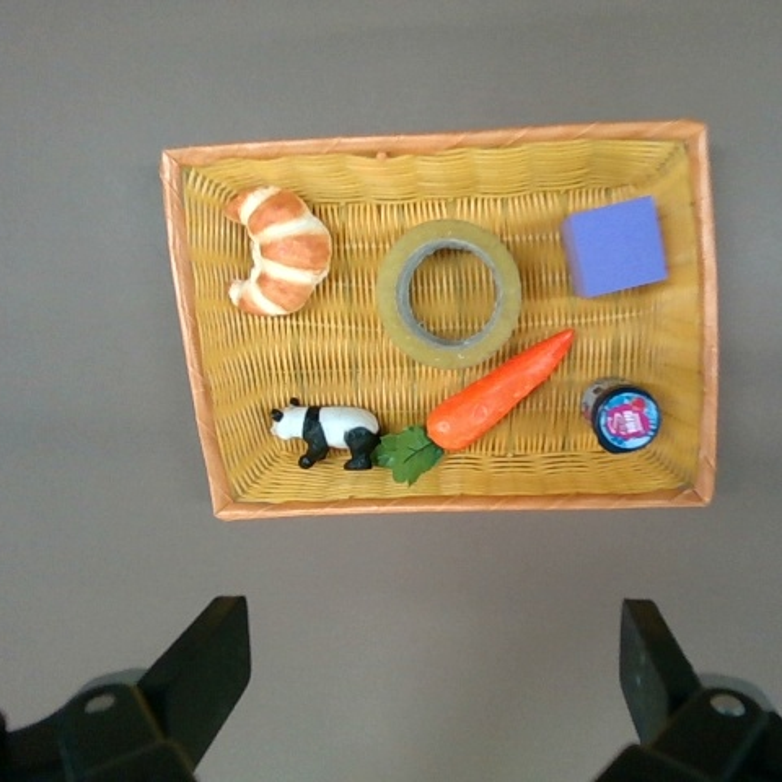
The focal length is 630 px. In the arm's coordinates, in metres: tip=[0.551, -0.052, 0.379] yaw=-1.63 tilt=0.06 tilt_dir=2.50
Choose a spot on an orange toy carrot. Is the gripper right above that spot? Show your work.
Orange toy carrot: at (466, 414)
Spot straight below the gripper: (477, 413)
Error right in the picture ≈ -0.008 m
Error up in the picture ≈ 0.001 m
Picture right, in the arm's axes = (cos(yaw), sin(yaw)) = (cos(-1.63), sin(-1.63)) = (-0.059, -0.998)
Picture up, in the arm's axes = (-sin(yaw), cos(yaw)) = (0.998, -0.059)
Move = error right × picture right + error up × picture up = -0.008 × (-0.059, -0.998) + 0.001 × (0.998, -0.059) = (0.001, 0.008) m
Goal = tip + move = (0.551, -0.052) + (0.001, 0.008) = (0.552, -0.044) m
Distance to move = √(0.001² + 0.008²) = 0.008 m
Lined up (within 0.02 m)? 0.008 < 0.02, so yes
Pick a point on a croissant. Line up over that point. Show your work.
Croissant: at (290, 237)
Spot straight below the gripper: (477, 413)
Error right in the picture ≈ -0.138 m
Error up in the picture ≈ 0.141 m
Picture right, in the arm's axes = (cos(yaw), sin(yaw)) = (cos(-1.63), sin(-1.63)) = (-0.059, -0.998)
Picture up, in the arm's axes = (-sin(yaw), cos(yaw)) = (0.998, -0.059)
Move = error right × picture right + error up × picture up = -0.138 × (-0.059, -0.998) + 0.141 × (0.998, -0.059) = (0.149, 0.129) m
Goal = tip + move = (0.551, -0.052) + (0.149, 0.129) = (0.700, 0.077) m
Distance to move = √(0.149² + 0.129²) = 0.197 m
Already lined up (within 0.02 m)? 0.197 ≥ 0.02, so no
